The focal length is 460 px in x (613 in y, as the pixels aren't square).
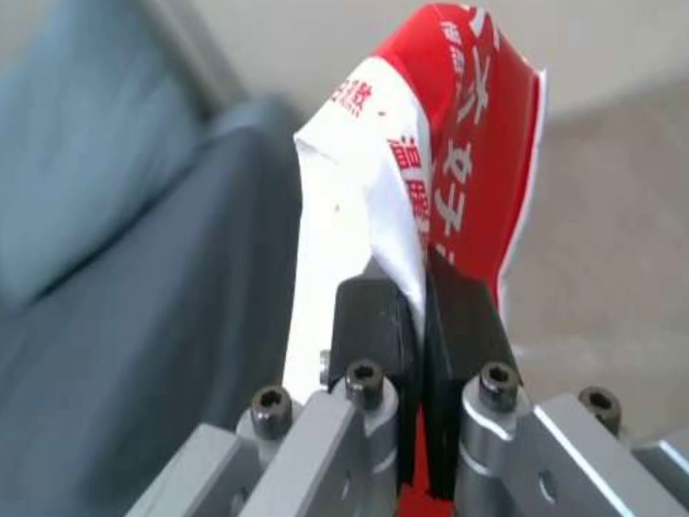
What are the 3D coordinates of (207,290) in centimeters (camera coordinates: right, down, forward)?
(-24.6, 4.3, 84.0)

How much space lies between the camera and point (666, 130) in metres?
0.751

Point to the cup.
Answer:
[422, 154]

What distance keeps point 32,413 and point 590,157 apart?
1.073 metres

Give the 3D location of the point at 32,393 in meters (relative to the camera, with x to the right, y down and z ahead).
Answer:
(-0.603, 0.196, 0.909)

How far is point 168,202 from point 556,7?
83.9 cm

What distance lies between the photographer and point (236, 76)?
1117 millimetres

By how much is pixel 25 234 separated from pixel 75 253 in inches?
6.15

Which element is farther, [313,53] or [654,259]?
[313,53]

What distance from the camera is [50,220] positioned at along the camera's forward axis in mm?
1100

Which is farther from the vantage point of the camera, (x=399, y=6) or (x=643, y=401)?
(x=399, y=6)

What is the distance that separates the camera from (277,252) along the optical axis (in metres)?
0.974

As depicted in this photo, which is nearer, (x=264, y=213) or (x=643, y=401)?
(x=643, y=401)

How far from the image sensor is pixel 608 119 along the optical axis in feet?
2.763

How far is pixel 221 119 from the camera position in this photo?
44.91 inches

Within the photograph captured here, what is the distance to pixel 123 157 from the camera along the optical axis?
3.387 feet

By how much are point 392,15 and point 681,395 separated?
0.689 meters

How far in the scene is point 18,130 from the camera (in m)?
1.103
